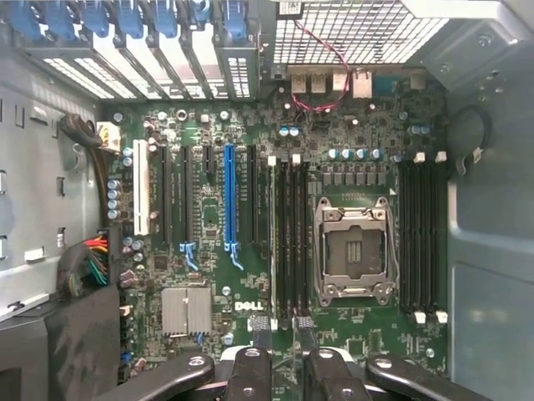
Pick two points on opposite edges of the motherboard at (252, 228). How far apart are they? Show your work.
Actual span ≈ 30.7 cm
Opposite edges: (123, 231), (444, 225)
Apparent span = sqrt((444 - 123)^2 + (231 - 225)^2) = 321 px
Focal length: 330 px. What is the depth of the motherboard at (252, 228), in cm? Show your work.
Depth = focal length * actual span / apparent span = 330 * 30.7 / 321 = 31.6 cm
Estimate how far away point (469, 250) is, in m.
0.288
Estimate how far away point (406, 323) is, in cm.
31.7
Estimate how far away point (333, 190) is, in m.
0.315
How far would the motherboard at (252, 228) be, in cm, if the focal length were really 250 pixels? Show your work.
Depth = focal length * actual span / apparent span = 250 * 30.7 / 321 = 23.9 cm
